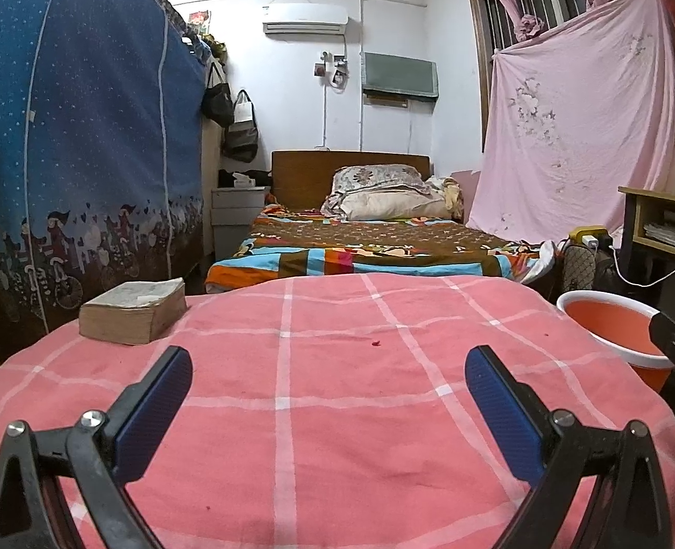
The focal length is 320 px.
**Find the real distance, not the image one, between the thick worn book at (136, 311) and the spot at pixel (485, 248). Measure in centimeters. Just the number.**
136.5

**Distance of the blue fabric wardrobe at (82, 163) relative to the pink checked cloth at (331, 413)? Measure in centimeters. Just the number.**
92.7

**Measured from the camera, is the blue fabric wardrobe at (82, 163) farther than the spot at pixel (454, 97)? True or false?**
False

**I'm trying to figure out if the spot at pixel (480, 237) or the spot at pixel (125, 231) is closer to the camera. Which?**
spot at pixel (125, 231)

